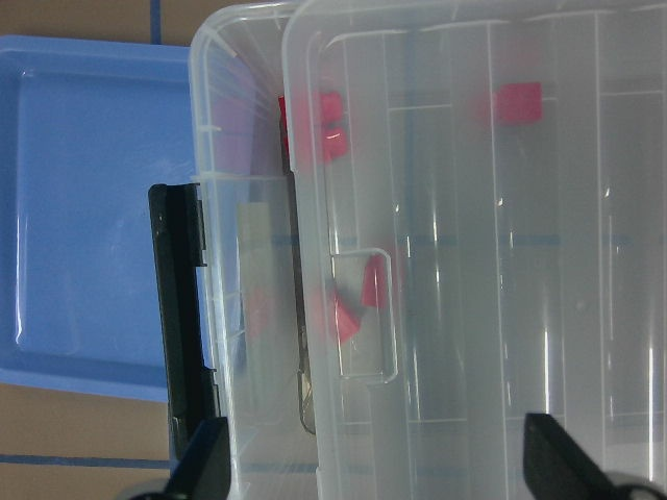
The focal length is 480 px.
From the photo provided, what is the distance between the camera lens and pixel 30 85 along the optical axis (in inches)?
18.41

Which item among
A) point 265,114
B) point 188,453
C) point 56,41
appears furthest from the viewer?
point 56,41

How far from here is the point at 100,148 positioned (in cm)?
47.1

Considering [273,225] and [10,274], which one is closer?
[273,225]

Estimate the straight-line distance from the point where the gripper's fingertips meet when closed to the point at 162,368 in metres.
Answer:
0.382

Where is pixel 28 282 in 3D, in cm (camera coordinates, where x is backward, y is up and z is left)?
(-49.0, -3.1, 31.3)

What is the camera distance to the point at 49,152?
47.4cm

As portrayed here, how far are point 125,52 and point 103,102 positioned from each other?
0.187 feet

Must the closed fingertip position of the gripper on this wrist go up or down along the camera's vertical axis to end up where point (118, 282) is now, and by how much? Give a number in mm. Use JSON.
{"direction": "up", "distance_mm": 27}

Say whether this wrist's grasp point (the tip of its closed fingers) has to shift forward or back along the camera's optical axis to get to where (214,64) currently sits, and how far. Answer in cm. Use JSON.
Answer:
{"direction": "forward", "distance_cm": 13.9}

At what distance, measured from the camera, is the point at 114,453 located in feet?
1.658

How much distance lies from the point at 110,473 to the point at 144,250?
9.51 inches

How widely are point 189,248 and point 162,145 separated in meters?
0.203

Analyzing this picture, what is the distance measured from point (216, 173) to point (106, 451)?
369 mm

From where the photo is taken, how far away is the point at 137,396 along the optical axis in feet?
1.555

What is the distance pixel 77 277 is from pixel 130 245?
66 millimetres

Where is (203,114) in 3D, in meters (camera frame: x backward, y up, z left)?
(-0.294, 0.084, 0.080)

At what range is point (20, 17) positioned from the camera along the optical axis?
1.514ft

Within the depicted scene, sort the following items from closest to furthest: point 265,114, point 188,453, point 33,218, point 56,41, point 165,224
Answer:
point 188,453, point 165,224, point 265,114, point 56,41, point 33,218

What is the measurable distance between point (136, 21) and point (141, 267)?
0.235m

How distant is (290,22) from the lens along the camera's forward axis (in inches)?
11.24

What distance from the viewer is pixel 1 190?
0.468m

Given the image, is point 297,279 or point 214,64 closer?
point 214,64

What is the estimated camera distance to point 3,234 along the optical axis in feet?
1.561

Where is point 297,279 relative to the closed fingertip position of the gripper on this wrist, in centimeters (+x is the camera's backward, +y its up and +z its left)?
(-31.1, 3.0, 5.0)

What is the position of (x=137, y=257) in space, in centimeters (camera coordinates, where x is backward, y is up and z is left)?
(-48.0, -0.6, 19.8)

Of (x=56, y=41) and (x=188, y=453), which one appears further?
(x=56, y=41)
